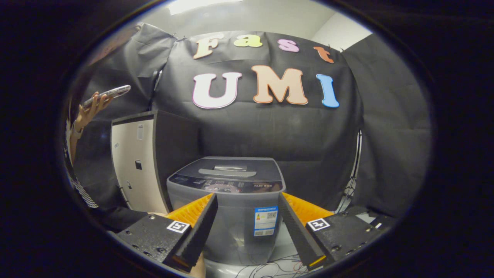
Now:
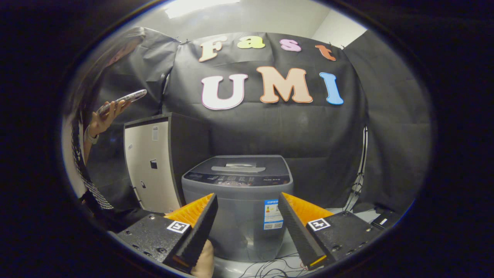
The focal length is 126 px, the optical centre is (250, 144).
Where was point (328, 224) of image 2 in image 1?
on the gripper
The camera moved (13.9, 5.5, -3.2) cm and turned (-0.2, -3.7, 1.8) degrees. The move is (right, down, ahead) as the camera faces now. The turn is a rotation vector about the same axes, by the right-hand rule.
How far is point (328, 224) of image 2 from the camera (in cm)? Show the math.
In image 1: it moves with the camera, so can't triangulate
Depth: about 5.9 cm
